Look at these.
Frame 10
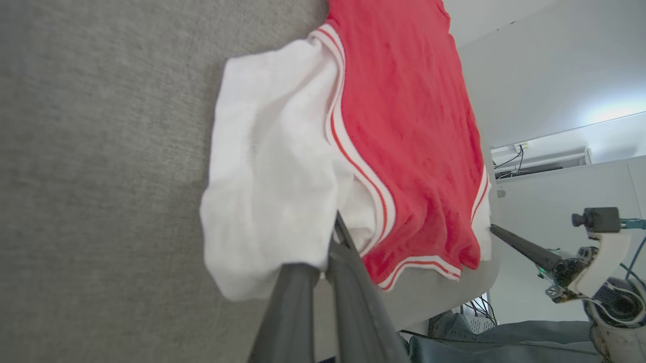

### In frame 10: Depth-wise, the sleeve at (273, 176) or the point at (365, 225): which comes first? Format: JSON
{"answer": "sleeve at (273, 176)"}

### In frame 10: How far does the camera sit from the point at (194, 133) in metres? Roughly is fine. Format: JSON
{"answer_m": 0.11}

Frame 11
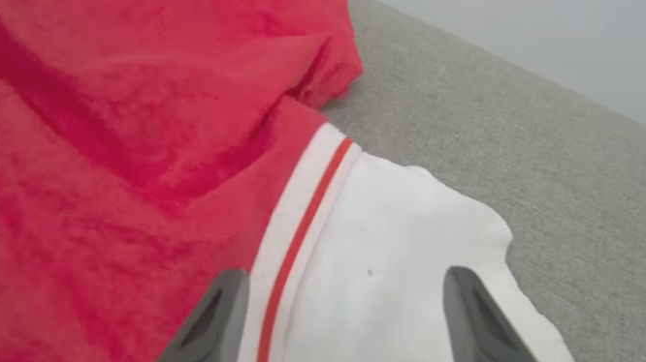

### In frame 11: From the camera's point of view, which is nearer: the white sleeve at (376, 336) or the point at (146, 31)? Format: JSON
{"answer": "white sleeve at (376, 336)"}

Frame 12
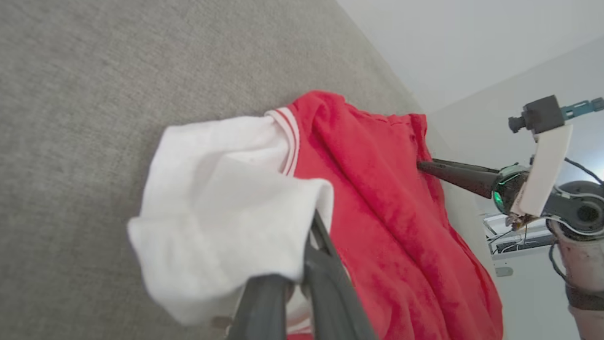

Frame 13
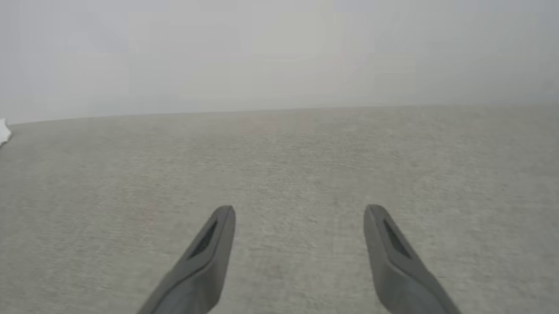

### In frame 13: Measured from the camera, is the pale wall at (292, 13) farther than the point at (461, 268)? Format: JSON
{"answer": true}

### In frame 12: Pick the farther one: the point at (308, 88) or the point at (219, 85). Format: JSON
{"answer": "point at (308, 88)"}

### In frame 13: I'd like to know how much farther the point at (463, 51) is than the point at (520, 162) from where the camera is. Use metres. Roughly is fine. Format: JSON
{"answer_m": 0.19}

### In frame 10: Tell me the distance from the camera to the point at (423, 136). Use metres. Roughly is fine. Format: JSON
{"answer_m": 0.22}

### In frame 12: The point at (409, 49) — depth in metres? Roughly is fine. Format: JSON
{"answer_m": 0.58}

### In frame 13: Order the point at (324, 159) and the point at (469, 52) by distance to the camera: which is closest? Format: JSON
{"answer": "point at (324, 159)"}

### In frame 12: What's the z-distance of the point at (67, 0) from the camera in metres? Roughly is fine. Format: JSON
{"answer_m": 0.12}

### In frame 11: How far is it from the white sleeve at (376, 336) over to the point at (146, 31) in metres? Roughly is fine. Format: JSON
{"answer_m": 0.17}

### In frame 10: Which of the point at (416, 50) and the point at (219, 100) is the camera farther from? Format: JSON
{"answer": "point at (416, 50)"}

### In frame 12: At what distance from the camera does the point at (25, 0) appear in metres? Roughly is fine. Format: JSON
{"answer_m": 0.11}

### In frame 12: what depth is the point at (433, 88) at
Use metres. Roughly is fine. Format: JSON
{"answer_m": 0.67}

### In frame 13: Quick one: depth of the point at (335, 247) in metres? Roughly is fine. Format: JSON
{"answer_m": 0.16}

